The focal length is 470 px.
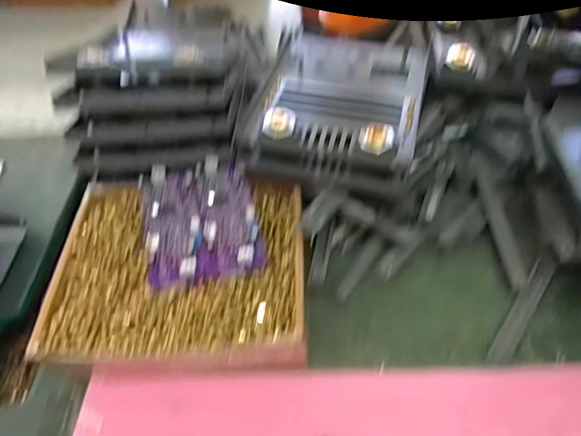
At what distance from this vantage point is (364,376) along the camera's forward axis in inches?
15.11

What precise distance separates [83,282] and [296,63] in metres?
0.30

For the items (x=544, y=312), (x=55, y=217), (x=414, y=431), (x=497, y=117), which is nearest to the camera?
(x=414, y=431)

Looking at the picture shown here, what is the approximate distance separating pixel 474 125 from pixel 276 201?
22.7cm

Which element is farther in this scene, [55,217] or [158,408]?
[55,217]

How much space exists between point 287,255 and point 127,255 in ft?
0.47

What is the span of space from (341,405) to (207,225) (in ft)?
0.61

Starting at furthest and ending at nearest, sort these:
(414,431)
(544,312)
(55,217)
1. (55,217)
2. (544,312)
3. (414,431)

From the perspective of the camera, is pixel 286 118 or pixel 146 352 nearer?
pixel 146 352

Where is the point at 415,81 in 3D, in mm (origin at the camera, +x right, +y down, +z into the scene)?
(129, -142, 483)

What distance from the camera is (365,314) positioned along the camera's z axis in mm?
418

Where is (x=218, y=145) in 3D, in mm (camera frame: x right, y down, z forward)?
(-66, -68, 447)

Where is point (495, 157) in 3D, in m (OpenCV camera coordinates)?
(0.211, -0.062, 0.472)

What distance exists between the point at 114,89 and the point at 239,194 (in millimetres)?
152

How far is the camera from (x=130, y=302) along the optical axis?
40.5cm

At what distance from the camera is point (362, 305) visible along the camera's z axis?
1.387ft

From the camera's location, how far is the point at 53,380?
1.386 ft

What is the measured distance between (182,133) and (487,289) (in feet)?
1.02

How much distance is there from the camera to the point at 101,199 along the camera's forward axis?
0.47 meters

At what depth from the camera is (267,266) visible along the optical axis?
409 mm

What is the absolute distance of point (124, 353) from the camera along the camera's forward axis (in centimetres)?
37.6

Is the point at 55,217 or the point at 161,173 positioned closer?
the point at 161,173

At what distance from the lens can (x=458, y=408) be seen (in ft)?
1.18
